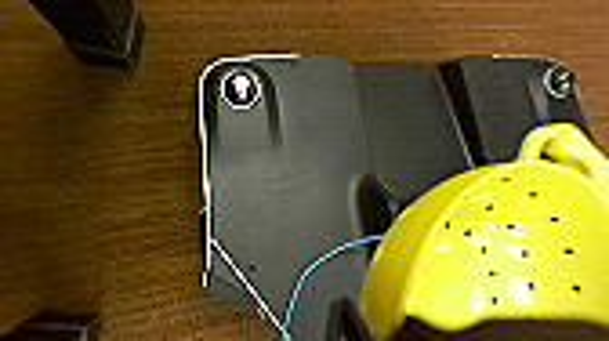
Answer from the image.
What's the distance from my viewpoint to the spot at (150, 85)? [mm]
705 mm

Camera-wise, the spot at (396, 165) or the spot at (30, 252), which is closer?
the spot at (396, 165)

Roughly how far is the spot at (186, 77) from the spot at (175, 114) in the actual scene? [mm]
86 mm

Compute the depth of the spot at (175, 114) in camera coordinates. [mm]
717 mm

If you measured from the camera, how much farther would the spot at (273, 30) be than the spot at (357, 70)? [mm]
211 mm

Can you tell how far the spot at (186, 77) is from the camera? [mm]
728 mm

